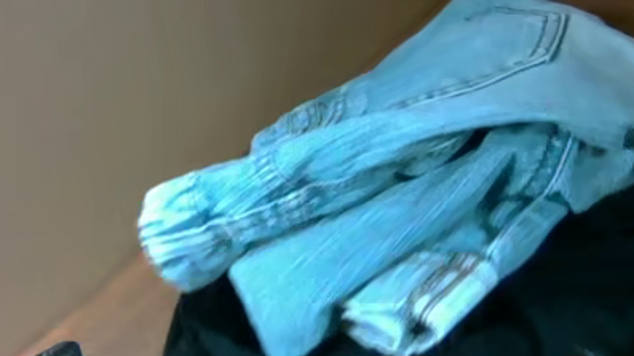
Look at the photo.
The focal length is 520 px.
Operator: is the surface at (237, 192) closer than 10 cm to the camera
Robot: nope
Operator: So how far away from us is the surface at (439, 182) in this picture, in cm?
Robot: ~21.6 cm
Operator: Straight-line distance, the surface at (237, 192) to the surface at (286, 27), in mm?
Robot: ~223 mm
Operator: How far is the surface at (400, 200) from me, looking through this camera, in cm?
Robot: ~22.1 cm
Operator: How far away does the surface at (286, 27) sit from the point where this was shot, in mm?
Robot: ~420 mm
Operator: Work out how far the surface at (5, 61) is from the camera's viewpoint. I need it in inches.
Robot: ~12.7 in
